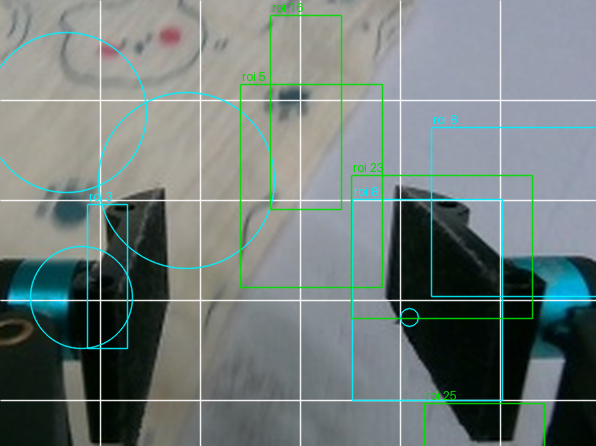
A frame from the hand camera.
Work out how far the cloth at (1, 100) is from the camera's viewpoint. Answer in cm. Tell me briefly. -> Along the camera's viewing axis, the cloth at (1, 100) is 16.6 cm out.
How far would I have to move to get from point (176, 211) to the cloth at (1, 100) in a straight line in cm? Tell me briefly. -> distance from point (176, 211) to the cloth at (1, 100) is roughly 7.3 cm
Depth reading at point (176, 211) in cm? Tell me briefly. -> From the lens, point (176, 211) is about 15.1 cm away.
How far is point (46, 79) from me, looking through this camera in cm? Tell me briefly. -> Point (46, 79) has a depth from the camera of 17.2 cm.
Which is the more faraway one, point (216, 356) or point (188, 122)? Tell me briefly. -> Measured from the camera, the farther of point (216, 356) and point (188, 122) is point (188, 122).
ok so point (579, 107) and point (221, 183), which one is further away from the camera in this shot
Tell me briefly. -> Between point (221, 183) and point (579, 107), the one that lies farther from the camera is point (579, 107).
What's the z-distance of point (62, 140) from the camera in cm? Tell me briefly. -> Point (62, 140) appears at a camera distance of 16.0 cm.
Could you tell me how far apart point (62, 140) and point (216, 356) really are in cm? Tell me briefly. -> In the real scene, point (62, 140) and point (216, 356) are separated by 8.3 cm, point to point.
